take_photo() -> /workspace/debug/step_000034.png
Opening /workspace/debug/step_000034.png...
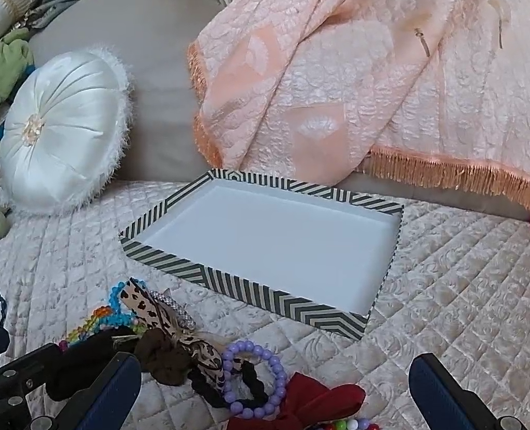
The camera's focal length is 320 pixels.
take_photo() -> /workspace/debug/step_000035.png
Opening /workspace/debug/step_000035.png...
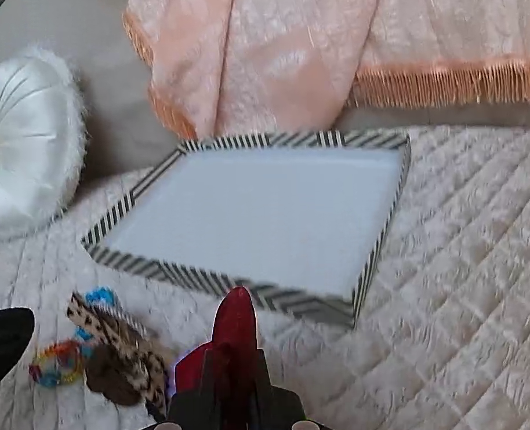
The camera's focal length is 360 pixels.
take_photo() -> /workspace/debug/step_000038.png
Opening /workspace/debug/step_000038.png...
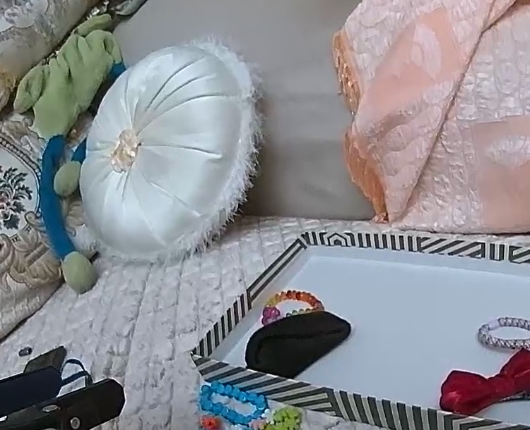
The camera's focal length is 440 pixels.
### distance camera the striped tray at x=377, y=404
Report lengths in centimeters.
27.0 centimetres

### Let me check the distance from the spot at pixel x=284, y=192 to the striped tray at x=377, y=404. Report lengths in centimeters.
51.1 centimetres

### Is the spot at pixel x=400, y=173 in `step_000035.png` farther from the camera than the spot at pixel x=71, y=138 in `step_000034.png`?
no

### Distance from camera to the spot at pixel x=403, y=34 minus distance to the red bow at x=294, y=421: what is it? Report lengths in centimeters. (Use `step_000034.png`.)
25.4 centimetres

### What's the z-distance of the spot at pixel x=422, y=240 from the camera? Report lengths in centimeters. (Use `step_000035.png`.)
28.9 centimetres

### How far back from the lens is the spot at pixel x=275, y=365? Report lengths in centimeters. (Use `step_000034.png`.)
25.6 centimetres

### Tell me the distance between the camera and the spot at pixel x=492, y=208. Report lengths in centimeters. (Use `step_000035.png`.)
29.0 centimetres

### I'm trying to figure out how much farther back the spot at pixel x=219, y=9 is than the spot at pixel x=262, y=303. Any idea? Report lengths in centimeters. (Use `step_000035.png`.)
17.2 centimetres

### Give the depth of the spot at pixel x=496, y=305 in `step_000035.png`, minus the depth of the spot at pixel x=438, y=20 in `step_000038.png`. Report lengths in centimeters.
-27.3 centimetres

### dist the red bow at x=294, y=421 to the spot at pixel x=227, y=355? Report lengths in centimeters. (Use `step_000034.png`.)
7.8 centimetres

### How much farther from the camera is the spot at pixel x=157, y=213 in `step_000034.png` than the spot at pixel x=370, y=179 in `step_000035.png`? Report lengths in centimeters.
8.6 centimetres

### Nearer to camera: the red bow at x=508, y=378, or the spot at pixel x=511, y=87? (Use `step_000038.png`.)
the red bow at x=508, y=378

